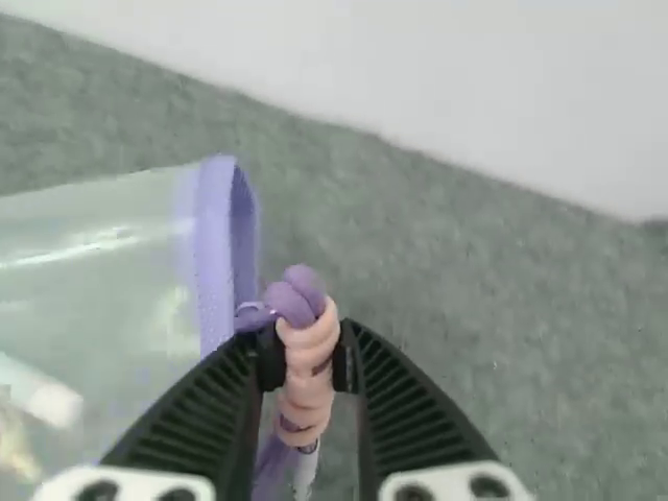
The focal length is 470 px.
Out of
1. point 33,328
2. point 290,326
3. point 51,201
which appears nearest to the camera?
point 290,326

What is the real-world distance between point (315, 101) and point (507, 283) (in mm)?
196

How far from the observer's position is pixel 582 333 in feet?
1.14

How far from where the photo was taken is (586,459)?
0.948 feet

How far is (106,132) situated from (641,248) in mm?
449

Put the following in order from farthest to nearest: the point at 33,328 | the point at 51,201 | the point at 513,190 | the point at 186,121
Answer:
1. the point at 513,190
2. the point at 186,121
3. the point at 51,201
4. the point at 33,328

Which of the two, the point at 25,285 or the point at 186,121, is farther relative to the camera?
the point at 186,121

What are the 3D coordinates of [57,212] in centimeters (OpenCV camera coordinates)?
(-15.7, -2.1, 25.9)

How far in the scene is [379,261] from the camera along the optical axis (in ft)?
1.05

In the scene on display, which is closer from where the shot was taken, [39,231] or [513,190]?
[39,231]

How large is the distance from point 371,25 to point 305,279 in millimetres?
244

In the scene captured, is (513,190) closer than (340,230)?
No

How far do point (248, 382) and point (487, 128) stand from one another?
0.32m

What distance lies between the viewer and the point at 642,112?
1.136 ft

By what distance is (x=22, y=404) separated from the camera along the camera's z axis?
210 millimetres

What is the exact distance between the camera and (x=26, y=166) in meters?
0.27

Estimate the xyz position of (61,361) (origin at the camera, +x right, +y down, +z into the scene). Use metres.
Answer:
(-0.134, 0.052, 0.224)

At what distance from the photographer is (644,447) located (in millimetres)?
309

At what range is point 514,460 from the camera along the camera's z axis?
0.27 meters

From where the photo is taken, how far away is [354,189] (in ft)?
1.15

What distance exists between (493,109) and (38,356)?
32.3 cm

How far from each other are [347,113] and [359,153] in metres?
0.03

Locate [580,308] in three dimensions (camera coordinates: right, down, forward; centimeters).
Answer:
(18.1, 4.4, 36.2)
